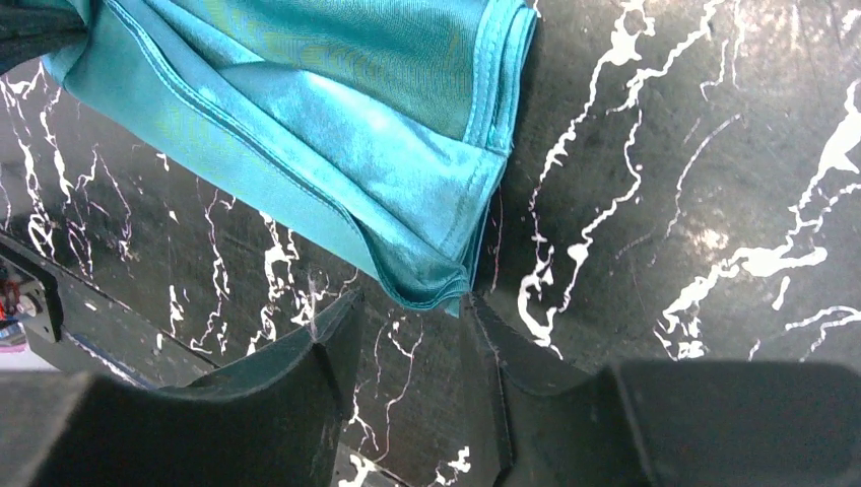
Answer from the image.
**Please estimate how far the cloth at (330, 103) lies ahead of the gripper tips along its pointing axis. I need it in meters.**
0.05 m.

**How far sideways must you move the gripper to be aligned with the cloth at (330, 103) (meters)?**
Left: 0.03 m.

